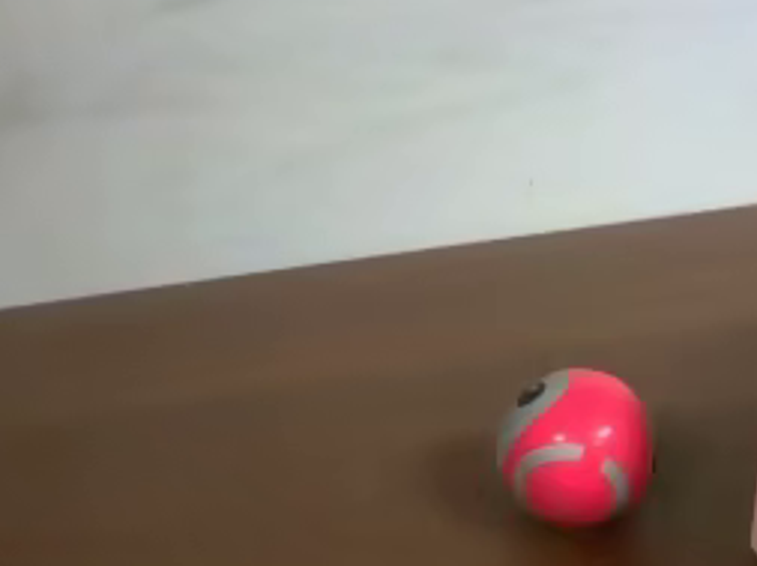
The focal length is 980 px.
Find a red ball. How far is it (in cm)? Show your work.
Position in the image: (578, 444)
Edges: (574, 369), (574, 525)
Apparent span = 525 - 369 = 156 px
Physical span ~ 5.7 cm
Depth = focal length * physical span / apparent span = 980 * 5.7 / 156 = 35.8 cm
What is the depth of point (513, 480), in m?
0.36
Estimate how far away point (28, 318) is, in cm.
60.9
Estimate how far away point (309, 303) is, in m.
0.58
